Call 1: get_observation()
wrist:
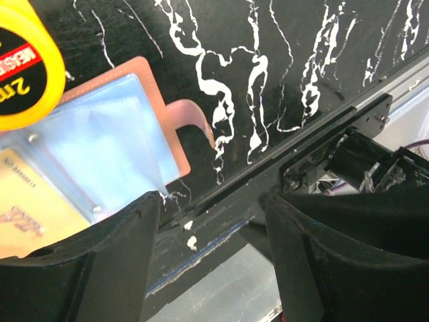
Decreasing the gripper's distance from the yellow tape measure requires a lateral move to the left.
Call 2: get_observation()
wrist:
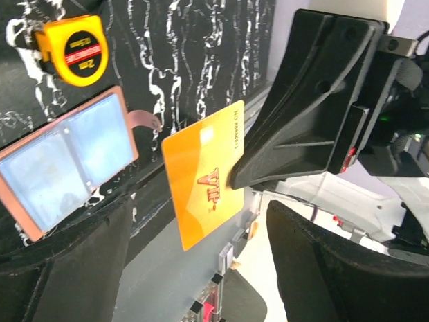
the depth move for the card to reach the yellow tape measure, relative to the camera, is farther
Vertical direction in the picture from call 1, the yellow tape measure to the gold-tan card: down.
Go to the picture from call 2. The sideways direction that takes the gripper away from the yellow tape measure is right.
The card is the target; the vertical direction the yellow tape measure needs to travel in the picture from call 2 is down.
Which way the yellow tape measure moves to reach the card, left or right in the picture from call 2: right.
